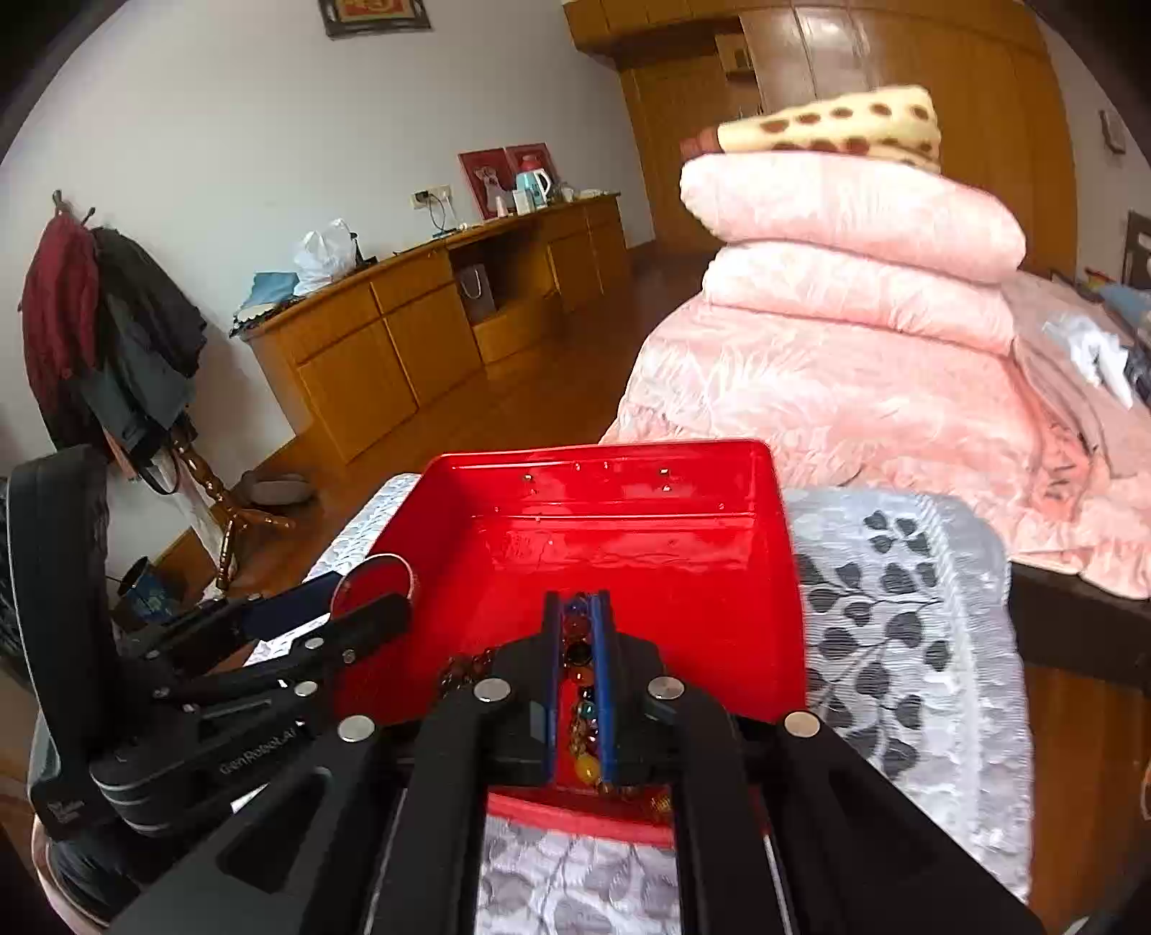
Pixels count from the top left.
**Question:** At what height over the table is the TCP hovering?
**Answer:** I'd estimate 12.4 centimetres.

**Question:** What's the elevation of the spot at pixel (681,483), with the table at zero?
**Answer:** It's 3.3 centimetres up.

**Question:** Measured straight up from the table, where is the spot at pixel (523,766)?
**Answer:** Its height is 15.8 centimetres.

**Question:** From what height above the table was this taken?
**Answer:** The camera is at 23.0 centimetres.

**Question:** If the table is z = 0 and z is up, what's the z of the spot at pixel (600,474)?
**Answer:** Its height is 4.3 centimetres.

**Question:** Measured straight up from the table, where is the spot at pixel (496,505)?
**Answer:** It's 1.6 centimetres up.

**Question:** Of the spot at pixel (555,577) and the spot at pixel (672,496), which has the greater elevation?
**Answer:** It's the spot at pixel (672,496).

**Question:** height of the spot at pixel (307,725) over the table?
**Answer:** Its height is 14.1 centimetres.

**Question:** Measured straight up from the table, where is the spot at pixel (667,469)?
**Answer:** Its height is 4.5 centimetres.

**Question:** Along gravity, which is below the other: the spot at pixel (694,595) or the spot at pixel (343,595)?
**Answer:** The spot at pixel (694,595) is lower.

